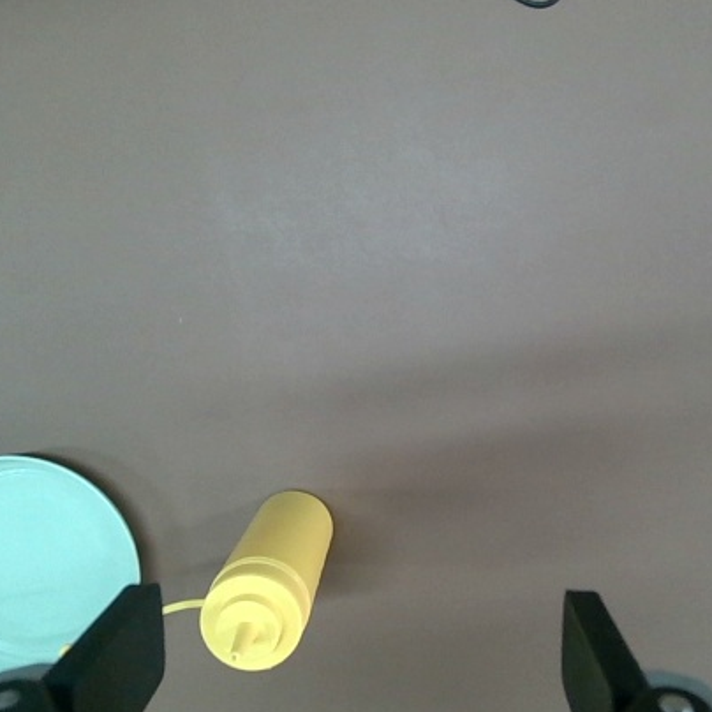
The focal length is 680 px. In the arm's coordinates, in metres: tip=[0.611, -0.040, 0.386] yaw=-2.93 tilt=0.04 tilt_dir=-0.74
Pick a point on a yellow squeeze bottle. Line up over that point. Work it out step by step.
Yellow squeeze bottle: at (256, 612)
Where the gripper would land: (408, 389)
Error right in the image ≈ -0.088 m
Error up in the image ≈ -0.113 m
Image right, in the arm's axes = (cos(yaw), sin(yaw)) = (cos(-2.93), sin(-2.93)) = (-0.978, -0.210)
Image up, in the arm's axes = (-sin(yaw), cos(yaw)) = (0.210, -0.978)
Move = error right × image right + error up × image up = -0.088 × (-0.978, -0.210) + (-0.113) × (0.210, -0.978) = (0.062, 0.129) m
New position = tip + move = (0.611, -0.040) + (0.062, 0.129) = (0.673, 0.089) m
Distance to move = √(0.062² + 0.129²) = 0.143 m
Lined up before moving (within 0.02 m)? 0.143 ≥ 0.02, so no
